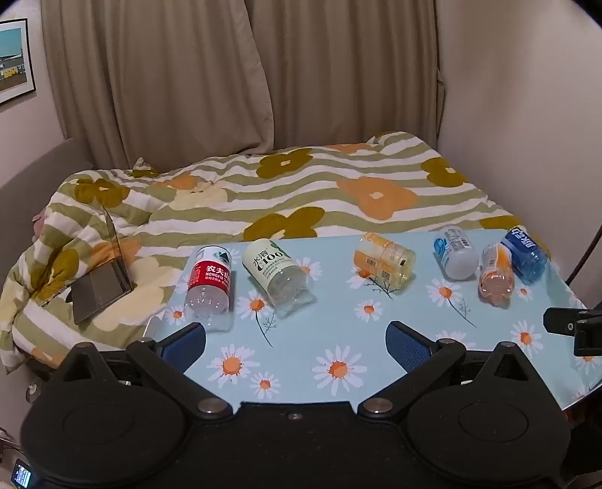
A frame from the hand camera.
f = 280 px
[INFO] the point at (422, 442) vs the point at (316, 173) farther: The point at (316, 173)
[INFO] nearer of the point at (142, 154) and the point at (103, 380): The point at (103, 380)
[INFO] the point at (364, 129) range from camera: 1.47 m
